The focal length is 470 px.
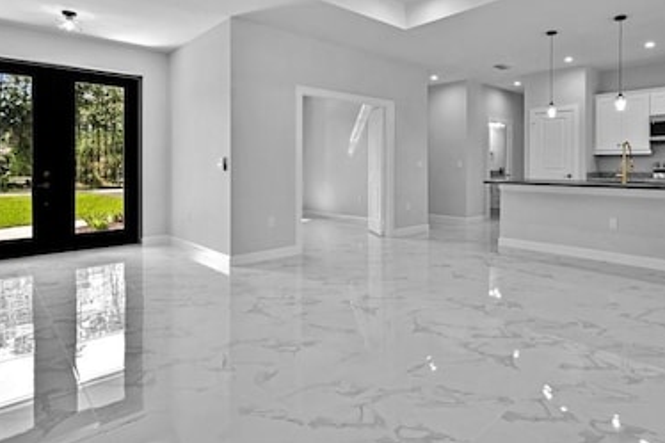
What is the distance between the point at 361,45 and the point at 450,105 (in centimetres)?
324

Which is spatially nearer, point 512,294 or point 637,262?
point 512,294

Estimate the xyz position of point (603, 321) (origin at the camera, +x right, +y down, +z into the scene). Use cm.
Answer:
(197, 72, 317)

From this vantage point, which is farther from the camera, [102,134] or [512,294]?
[102,134]

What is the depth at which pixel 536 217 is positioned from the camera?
19.1 ft

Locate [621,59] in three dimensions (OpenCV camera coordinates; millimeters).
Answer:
(4470, -2494, 6241)

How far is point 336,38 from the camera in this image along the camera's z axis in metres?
5.83

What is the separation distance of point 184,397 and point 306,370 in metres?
0.61

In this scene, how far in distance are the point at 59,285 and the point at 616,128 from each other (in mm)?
7597

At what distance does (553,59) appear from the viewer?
648 centimetres

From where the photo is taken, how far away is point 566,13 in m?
4.37

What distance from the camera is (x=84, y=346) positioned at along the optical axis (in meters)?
3.45

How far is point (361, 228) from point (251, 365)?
577 cm

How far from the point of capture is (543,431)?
1983 mm

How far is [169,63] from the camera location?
23.6 ft

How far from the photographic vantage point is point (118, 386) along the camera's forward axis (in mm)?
2810

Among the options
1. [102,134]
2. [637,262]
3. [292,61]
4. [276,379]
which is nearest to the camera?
[276,379]

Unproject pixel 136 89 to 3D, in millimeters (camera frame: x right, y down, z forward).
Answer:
(-2725, -1955, 7175)

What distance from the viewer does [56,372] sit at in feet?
10.1

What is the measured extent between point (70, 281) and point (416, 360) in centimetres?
391

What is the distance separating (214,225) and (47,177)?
236 centimetres

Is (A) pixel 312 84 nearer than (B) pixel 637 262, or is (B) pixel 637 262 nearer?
(B) pixel 637 262

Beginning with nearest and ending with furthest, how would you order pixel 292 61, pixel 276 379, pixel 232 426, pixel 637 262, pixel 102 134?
1. pixel 232 426
2. pixel 276 379
3. pixel 637 262
4. pixel 292 61
5. pixel 102 134
